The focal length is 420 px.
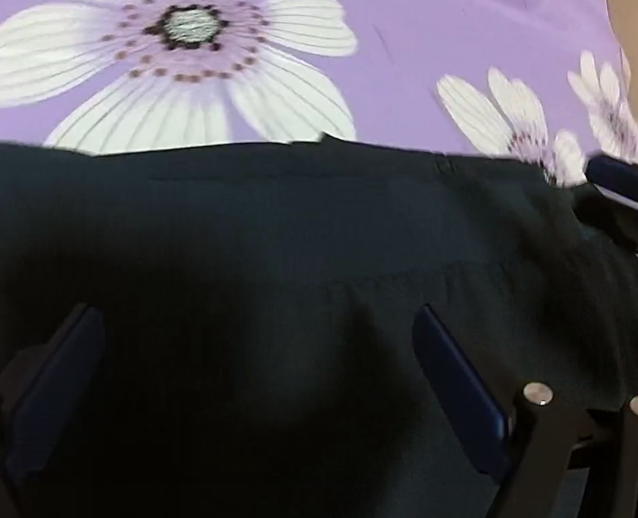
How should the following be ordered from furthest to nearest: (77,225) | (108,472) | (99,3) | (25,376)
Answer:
(99,3), (77,225), (108,472), (25,376)

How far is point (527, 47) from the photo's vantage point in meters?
0.430

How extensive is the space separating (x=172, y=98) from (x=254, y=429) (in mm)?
165

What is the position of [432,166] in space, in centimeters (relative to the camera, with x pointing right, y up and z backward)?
(6.2, 4.8, -21.6)

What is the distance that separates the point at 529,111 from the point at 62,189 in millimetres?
402

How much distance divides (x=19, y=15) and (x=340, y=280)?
0.235 meters

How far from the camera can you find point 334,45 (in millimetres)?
267

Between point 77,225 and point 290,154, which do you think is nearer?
point 77,225

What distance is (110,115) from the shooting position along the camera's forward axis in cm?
17.8

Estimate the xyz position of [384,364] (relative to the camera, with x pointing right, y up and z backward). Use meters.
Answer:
(0.026, -0.041, -0.157)

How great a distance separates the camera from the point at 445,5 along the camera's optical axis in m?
0.373

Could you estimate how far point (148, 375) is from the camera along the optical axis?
0.417ft

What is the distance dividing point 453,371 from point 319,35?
0.817 ft

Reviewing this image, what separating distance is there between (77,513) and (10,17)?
0.256 metres

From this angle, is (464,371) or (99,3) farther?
(99,3)

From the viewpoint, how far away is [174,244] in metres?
0.149

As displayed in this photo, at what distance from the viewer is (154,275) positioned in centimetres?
14.2

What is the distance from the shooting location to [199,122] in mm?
199

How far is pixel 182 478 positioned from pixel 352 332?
8.2 centimetres

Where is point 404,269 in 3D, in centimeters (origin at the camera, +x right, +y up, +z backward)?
(3.7, -0.5, -18.0)

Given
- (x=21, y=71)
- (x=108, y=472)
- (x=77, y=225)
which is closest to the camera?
(x=108, y=472)

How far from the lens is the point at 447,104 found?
298mm
